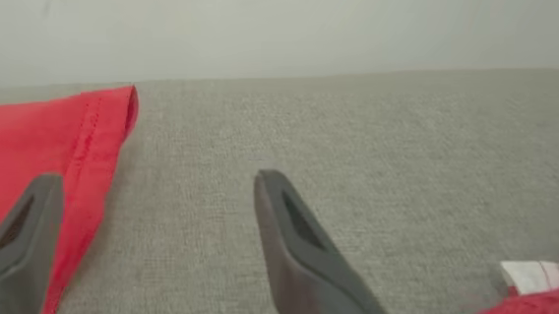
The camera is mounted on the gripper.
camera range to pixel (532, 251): 19 cm
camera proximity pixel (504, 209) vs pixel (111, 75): pixel (504, 209)
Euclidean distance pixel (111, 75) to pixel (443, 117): 27 cm
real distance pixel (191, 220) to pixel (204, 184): 2 cm
